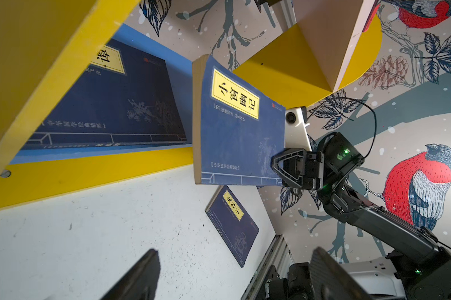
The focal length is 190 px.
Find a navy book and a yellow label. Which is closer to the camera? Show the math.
Navy book: at (232, 221), depth: about 55.8 cm
Yellow label: at (227, 91), depth: about 22.2 cm
Compare the depths: 22.2 < 55.8
Answer: yellow label
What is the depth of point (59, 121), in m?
0.158
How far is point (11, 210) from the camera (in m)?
0.219
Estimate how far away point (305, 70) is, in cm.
50.0
